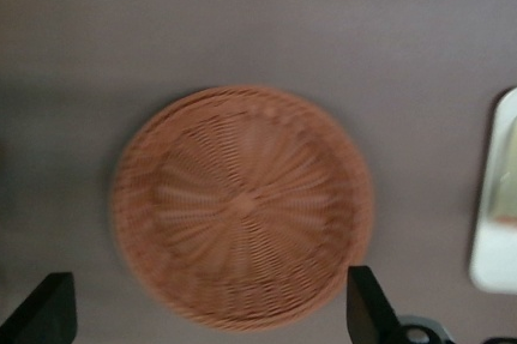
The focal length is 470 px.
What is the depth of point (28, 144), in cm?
56.4
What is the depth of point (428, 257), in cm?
59.9
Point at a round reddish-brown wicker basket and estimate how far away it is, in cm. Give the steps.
Location: (242, 193)
Opposite edges: (153, 117), (333, 297)
Size in pixels = √((333 - 153)² + (297 - 117)²) = 255 px
Real size ≈ 30.1 cm
Depth = focal length · real size / size in pixels = 470 · 30.1 / 255 = 55.5 cm
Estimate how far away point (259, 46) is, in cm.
54.9
